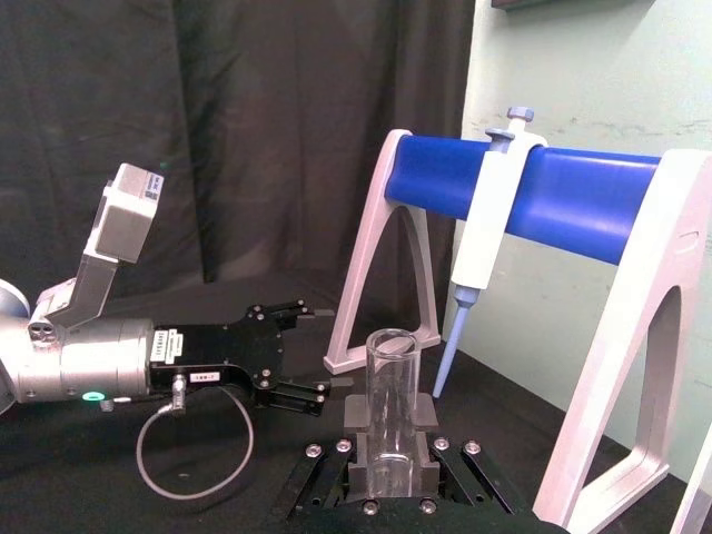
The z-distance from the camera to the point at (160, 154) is 0.653 meters.
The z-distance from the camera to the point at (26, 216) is 0.599 meters.
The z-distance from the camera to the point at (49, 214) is 0.611 meters.
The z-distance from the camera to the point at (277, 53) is 0.700 meters.
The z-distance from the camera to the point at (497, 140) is 0.321 meters.
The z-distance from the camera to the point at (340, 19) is 0.720 meters.
